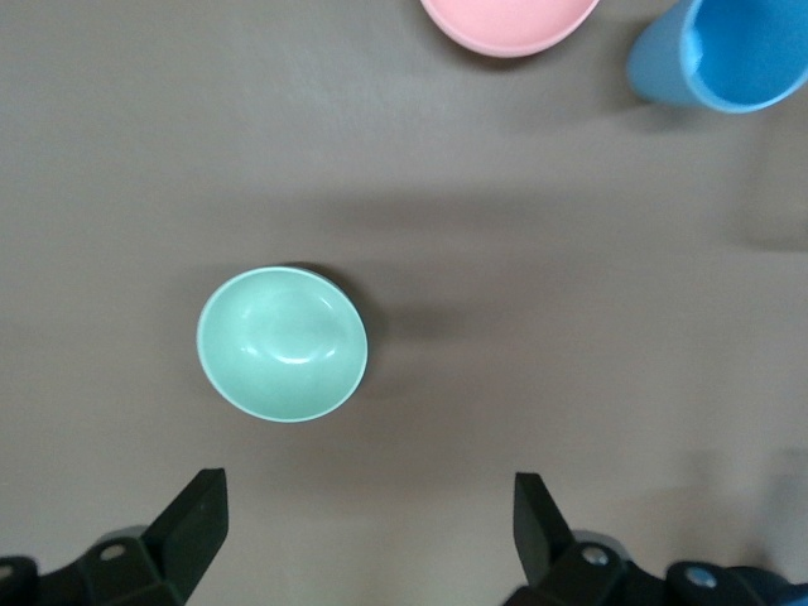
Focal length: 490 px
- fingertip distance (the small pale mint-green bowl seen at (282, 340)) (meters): 0.295
